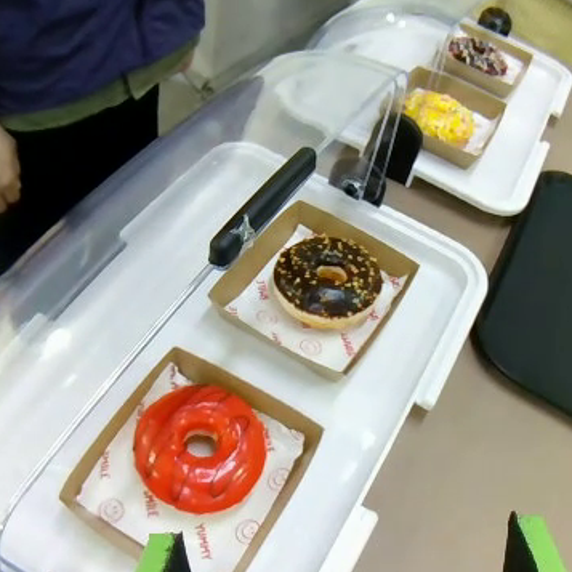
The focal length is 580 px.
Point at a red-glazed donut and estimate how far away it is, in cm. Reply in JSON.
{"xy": [194, 483], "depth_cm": 36.8}
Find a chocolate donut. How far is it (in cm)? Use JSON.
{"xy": [326, 274], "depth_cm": 48.7}
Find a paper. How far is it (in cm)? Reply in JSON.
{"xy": [116, 494], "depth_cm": 38.6}
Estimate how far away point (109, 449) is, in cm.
39.5
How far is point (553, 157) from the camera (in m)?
0.691
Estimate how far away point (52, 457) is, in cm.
39.2
